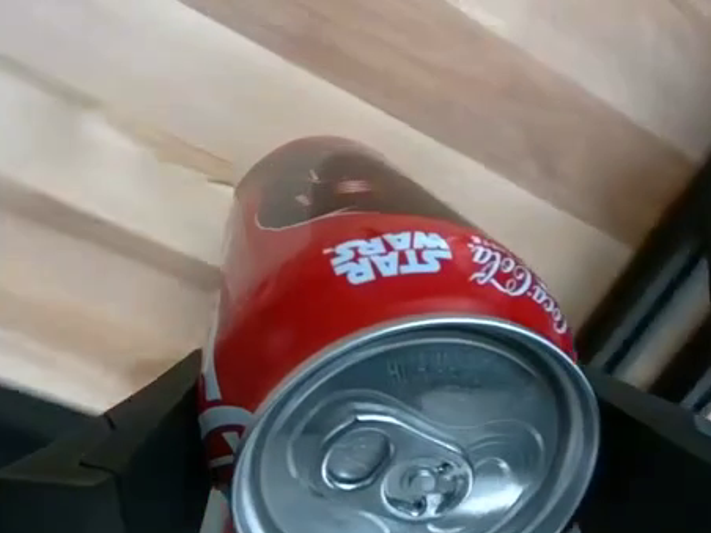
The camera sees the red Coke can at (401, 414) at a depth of 7.2cm.
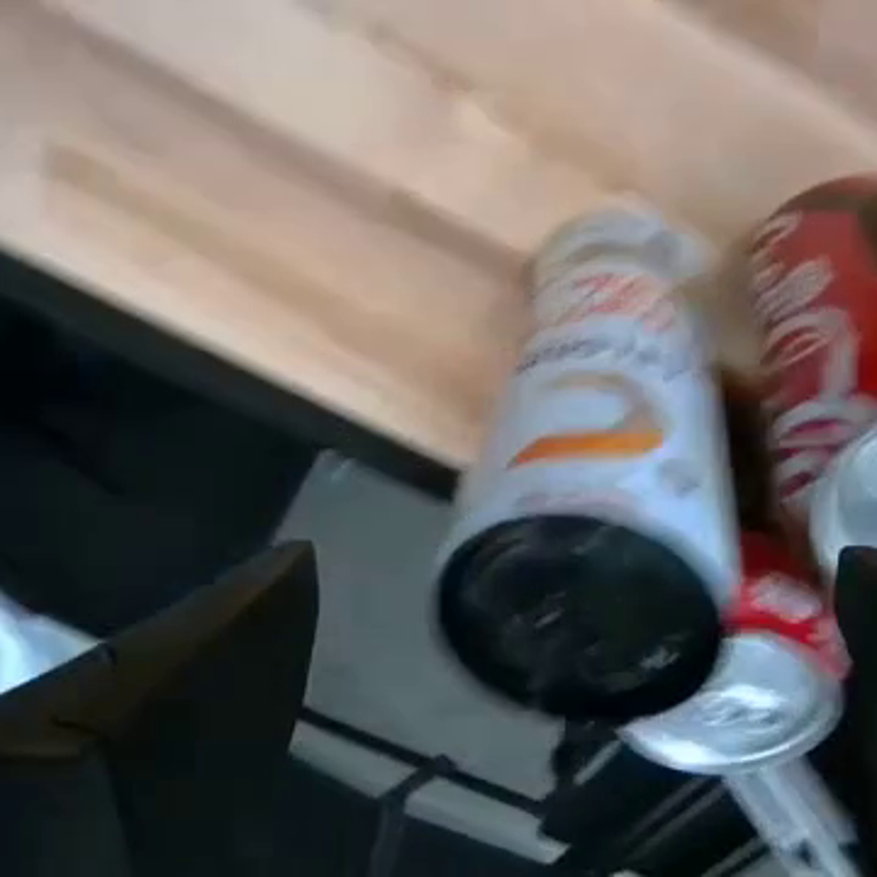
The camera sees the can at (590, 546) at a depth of 13.9cm.
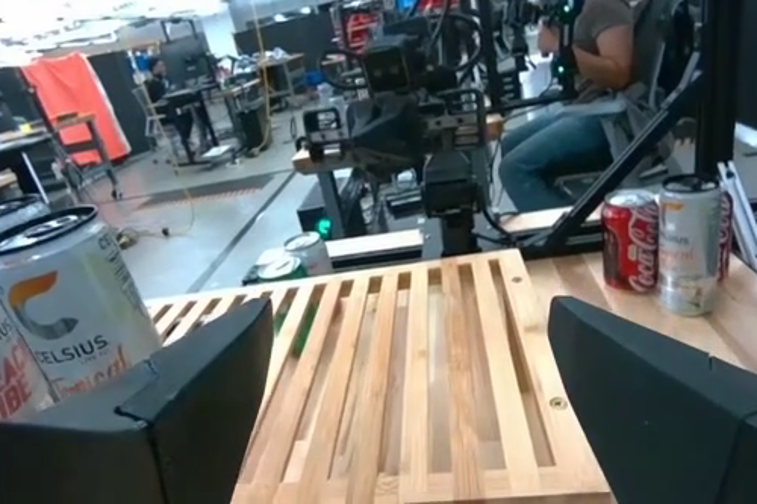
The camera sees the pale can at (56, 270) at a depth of 22.9cm.
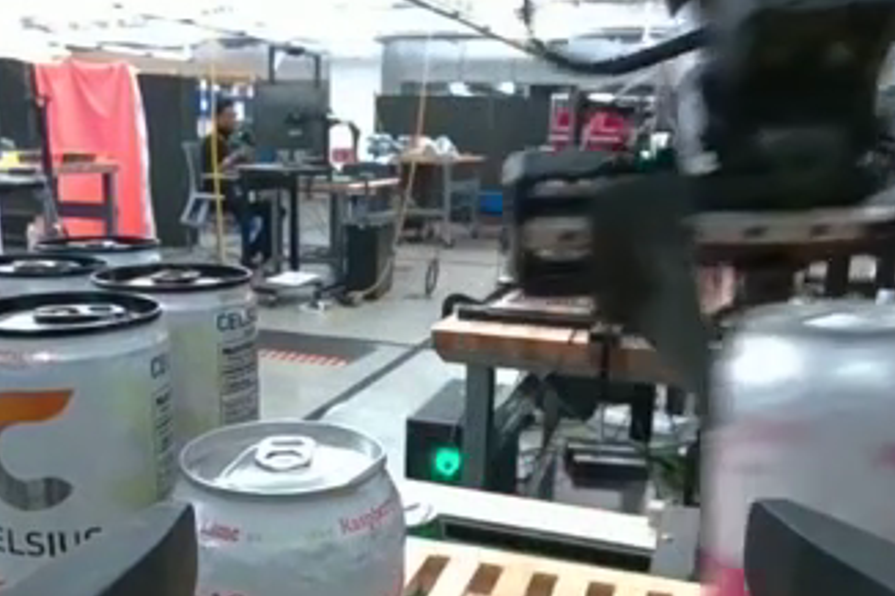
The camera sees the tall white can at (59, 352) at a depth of 22.3cm.
